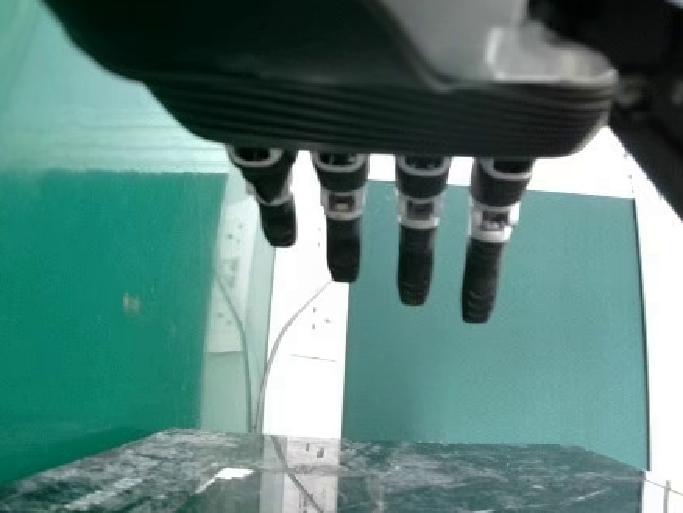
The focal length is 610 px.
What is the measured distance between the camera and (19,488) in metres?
0.180

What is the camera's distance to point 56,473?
211 mm

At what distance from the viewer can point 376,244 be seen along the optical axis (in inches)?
30.99

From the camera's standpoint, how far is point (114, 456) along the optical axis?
0.255 meters

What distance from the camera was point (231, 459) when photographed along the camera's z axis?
27.6 cm

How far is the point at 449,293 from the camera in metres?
0.774

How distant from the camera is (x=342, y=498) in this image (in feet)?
0.693
